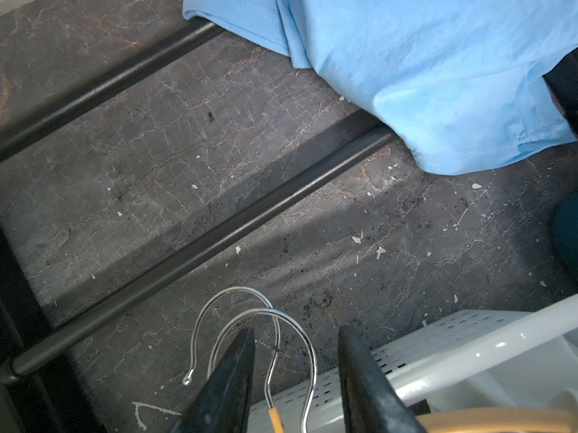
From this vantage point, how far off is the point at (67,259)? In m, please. 0.230 meters
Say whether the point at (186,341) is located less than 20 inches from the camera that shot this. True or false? true
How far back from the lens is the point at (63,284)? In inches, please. 9.0 inches
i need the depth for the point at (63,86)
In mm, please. 235 millimeters
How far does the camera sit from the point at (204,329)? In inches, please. 8.9 inches
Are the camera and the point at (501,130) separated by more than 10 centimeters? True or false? true
